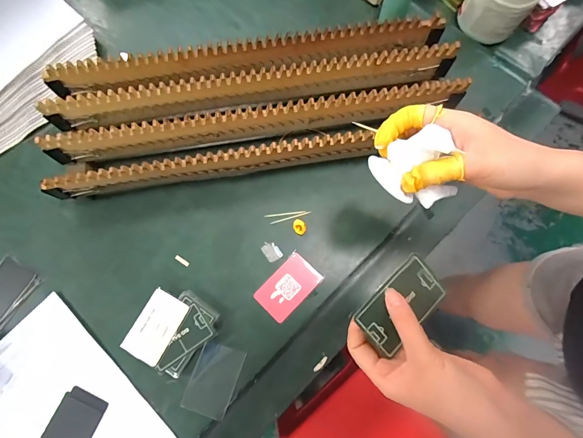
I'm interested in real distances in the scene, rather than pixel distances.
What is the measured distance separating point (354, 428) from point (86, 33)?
885mm

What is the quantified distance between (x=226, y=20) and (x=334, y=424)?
0.806 meters

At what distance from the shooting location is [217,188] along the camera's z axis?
49.8 centimetres

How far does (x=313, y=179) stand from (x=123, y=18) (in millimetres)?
425

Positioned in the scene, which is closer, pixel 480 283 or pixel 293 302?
pixel 293 302

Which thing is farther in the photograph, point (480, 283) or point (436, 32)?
point (480, 283)

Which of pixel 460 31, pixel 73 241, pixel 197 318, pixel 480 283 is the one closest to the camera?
pixel 197 318

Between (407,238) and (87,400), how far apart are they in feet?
1.574

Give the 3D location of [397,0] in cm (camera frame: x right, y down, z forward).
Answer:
(16.0, -33.0, 50.6)

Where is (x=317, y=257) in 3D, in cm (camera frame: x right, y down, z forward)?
(3.6, 5.5, 47.5)

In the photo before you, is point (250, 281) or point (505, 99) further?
point (505, 99)

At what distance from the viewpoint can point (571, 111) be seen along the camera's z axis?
50.13 inches

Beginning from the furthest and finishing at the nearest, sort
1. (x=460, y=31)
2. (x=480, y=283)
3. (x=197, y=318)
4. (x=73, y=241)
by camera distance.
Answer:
(x=480, y=283), (x=460, y=31), (x=73, y=241), (x=197, y=318)

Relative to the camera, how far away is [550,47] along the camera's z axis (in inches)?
22.57

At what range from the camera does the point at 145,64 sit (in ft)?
1.544

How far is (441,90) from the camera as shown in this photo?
0.450 metres

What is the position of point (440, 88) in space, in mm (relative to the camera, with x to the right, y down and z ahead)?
(200, -175, 448)

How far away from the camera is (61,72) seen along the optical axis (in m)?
0.464

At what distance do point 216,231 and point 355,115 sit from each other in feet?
0.853

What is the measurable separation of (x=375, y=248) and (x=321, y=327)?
0.136 m

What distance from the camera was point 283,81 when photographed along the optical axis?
1.551ft

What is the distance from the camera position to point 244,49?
0.476m

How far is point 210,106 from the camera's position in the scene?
0.498 m
